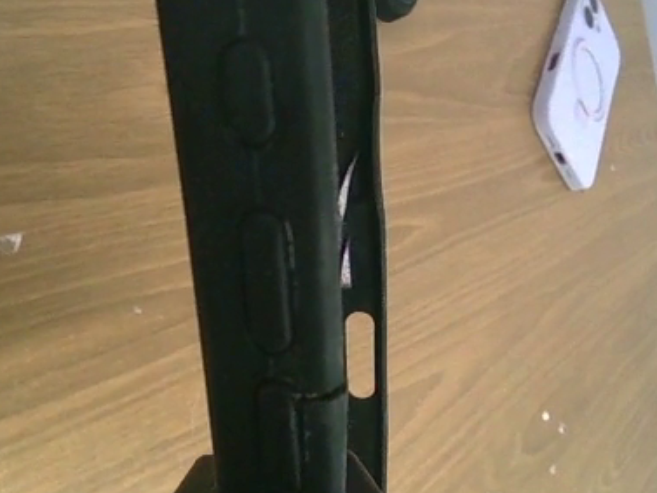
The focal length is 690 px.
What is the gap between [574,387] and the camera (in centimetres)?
44.2

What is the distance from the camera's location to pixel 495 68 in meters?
0.404

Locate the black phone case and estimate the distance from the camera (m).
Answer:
(260, 175), 0.050 m

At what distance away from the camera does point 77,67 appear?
197mm

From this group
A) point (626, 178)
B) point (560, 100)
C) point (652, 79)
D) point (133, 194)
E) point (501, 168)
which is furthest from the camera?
point (652, 79)

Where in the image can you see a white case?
(579, 84)

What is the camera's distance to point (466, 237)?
0.359 meters

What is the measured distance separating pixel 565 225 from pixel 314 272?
0.434 m

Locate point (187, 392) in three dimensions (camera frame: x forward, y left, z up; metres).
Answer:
(0.215, 0.045, -0.047)

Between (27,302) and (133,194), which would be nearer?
(27,302)

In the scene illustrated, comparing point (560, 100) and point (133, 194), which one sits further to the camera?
point (560, 100)

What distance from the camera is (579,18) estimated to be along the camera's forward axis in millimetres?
480

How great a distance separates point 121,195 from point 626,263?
0.445m

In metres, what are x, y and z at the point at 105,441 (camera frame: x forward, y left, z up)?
(0.192, 0.064, -0.056)

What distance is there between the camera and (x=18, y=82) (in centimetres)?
18.3

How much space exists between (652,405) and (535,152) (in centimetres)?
25.2

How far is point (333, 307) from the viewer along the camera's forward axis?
55mm

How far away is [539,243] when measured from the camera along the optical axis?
426mm

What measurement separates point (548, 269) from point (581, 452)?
119mm
